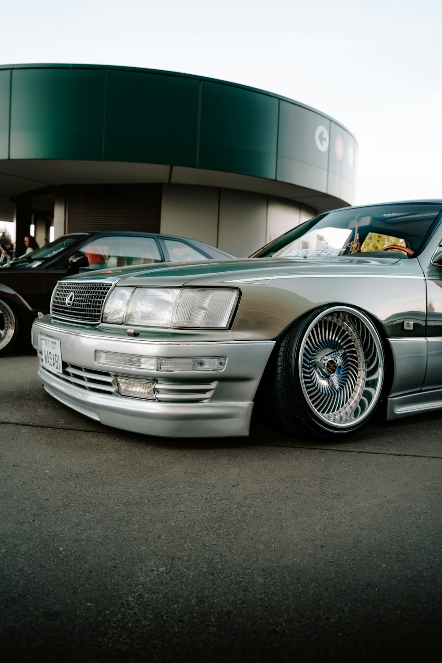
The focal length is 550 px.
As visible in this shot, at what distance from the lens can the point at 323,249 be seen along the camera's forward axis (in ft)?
12.0

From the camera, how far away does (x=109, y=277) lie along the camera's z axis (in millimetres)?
3148

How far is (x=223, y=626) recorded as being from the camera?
1.40 metres

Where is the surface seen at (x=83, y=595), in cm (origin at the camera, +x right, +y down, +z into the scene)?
(-38, 73, 153)

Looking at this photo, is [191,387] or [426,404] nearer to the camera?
[191,387]

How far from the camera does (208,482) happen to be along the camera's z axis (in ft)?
7.88

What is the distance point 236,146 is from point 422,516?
12.0m

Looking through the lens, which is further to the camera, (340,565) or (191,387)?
(191,387)

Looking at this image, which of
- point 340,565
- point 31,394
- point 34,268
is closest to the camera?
point 340,565

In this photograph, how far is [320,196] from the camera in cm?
1568

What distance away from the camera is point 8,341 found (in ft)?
19.1

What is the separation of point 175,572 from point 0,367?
4.00 metres

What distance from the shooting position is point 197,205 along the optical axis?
15.1 metres

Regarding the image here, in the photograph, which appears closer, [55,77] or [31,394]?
[31,394]

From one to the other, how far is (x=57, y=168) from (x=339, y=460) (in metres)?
12.1

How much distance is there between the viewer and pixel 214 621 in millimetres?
1424

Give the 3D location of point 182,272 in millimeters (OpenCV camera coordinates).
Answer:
(-206, -317, 2949)

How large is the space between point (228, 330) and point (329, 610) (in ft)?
4.76

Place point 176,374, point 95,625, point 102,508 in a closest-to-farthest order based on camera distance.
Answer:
point 95,625, point 102,508, point 176,374

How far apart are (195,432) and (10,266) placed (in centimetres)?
423

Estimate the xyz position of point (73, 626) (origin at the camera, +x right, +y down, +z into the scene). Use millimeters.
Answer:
(-369, 739, 1386)

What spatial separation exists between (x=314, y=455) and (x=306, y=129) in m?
13.0

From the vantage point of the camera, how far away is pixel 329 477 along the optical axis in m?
2.50
